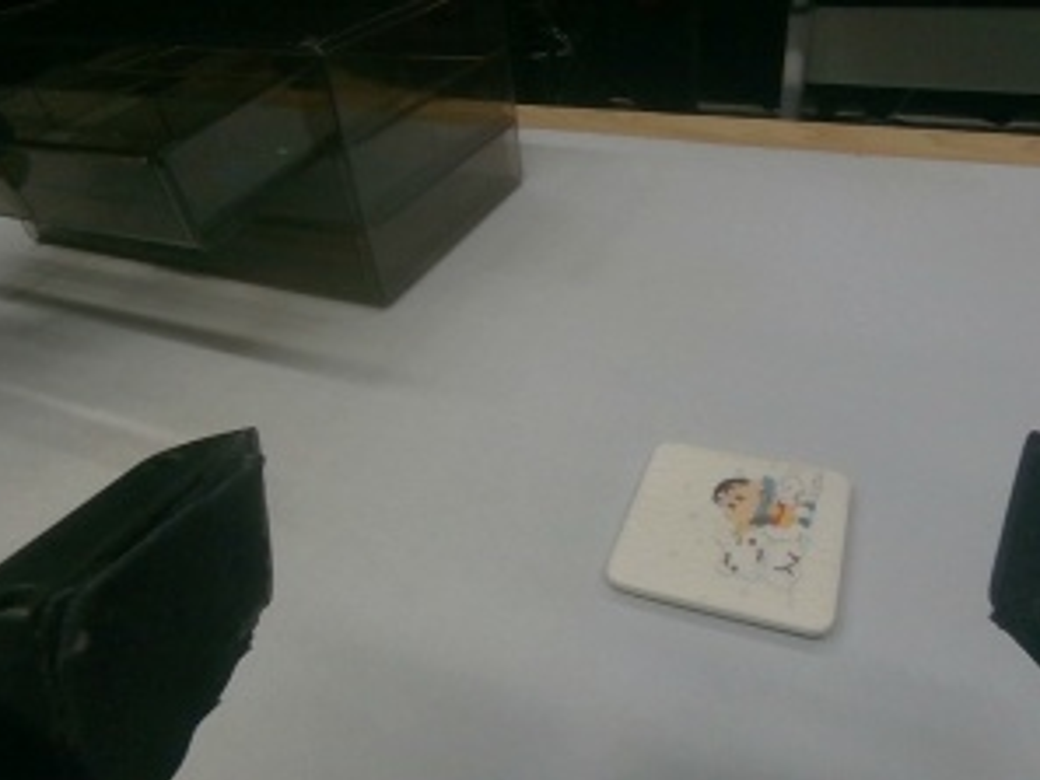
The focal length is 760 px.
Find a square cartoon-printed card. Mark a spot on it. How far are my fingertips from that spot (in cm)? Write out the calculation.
Where the fingertips would meet: at (612, 463), depth: about 11.2 cm
Square cartoon-printed card: at (737, 522), depth: about 21.1 cm
Ahead = object depth - fingertip depth = 21.1 - 11.2 = 9.9 cm
Right of the fingertips: about 4.2 cm
Down from the fingertips: about 2.2 cm
Straight-line distance = sqrt(ahead^2 + right^2 + down^2) = sqrt(9.9^2 + 4.2^2 + 2.2^2) = 11.0 cm
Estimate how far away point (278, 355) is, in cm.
30.6
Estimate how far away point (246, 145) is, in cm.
24.4
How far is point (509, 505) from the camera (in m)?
0.23
